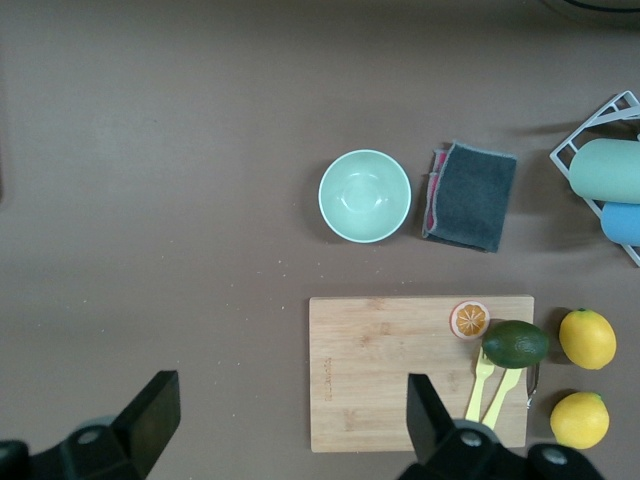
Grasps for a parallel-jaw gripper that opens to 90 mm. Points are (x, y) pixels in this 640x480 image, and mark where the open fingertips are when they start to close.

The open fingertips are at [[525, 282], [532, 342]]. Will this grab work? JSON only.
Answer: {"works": false, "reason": "finger_hits_object"}

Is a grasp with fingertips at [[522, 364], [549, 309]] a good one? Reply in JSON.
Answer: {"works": false, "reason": "slips"}

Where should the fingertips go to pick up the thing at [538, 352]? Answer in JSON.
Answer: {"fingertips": [[500, 370], [527, 316]]}

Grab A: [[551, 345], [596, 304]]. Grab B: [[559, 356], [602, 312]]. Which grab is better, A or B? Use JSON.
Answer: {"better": "B", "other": "slips"}

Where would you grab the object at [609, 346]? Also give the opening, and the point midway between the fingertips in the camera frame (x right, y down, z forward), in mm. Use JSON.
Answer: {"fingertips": [[567, 363], [600, 311]], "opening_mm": 90, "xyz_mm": [381, 140, 559]}

